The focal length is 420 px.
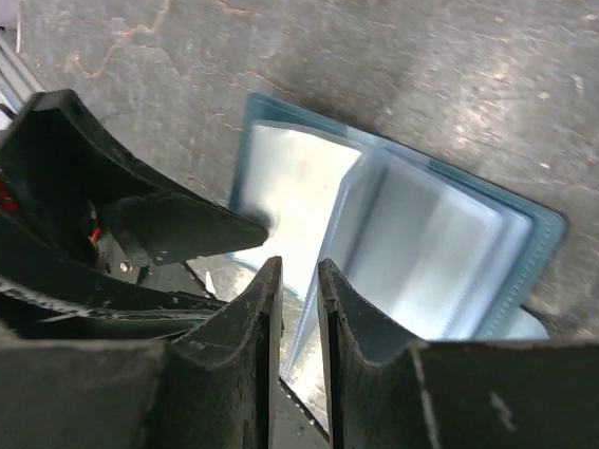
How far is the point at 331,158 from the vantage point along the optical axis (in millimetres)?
206

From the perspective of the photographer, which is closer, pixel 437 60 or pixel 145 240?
pixel 437 60

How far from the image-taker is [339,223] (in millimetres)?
211

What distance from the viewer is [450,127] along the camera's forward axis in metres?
0.17

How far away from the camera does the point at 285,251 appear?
0.794ft

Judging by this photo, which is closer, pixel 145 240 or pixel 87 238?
pixel 87 238

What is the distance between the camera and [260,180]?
0.796 ft

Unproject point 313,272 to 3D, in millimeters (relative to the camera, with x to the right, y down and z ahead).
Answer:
(8, 26, 231)

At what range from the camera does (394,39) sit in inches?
7.22

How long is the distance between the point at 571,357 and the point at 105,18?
402 mm

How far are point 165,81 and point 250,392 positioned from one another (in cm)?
28.6

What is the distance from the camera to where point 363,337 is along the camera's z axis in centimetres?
7.9

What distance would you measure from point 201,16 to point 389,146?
0.523 ft

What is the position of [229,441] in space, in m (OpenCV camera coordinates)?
(-0.010, 0.031, 0.060)

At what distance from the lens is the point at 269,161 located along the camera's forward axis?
9.27 inches

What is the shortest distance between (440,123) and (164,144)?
215mm

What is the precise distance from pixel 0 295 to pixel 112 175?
8.3cm

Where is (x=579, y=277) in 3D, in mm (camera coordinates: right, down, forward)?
(105, 20, 153)

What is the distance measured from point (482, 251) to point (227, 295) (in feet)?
0.60

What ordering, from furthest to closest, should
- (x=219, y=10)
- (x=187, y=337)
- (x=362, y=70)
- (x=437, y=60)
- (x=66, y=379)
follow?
(x=219, y=10)
(x=362, y=70)
(x=437, y=60)
(x=187, y=337)
(x=66, y=379)

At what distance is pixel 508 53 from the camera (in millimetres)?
155

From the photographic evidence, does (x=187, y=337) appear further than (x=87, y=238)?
No

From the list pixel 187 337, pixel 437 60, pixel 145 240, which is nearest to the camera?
pixel 187 337
